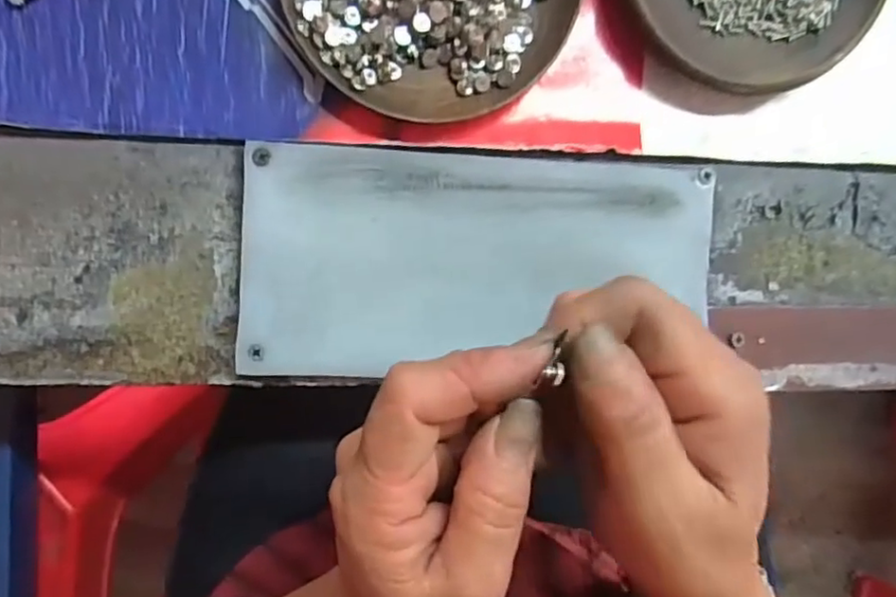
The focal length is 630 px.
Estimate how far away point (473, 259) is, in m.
0.258
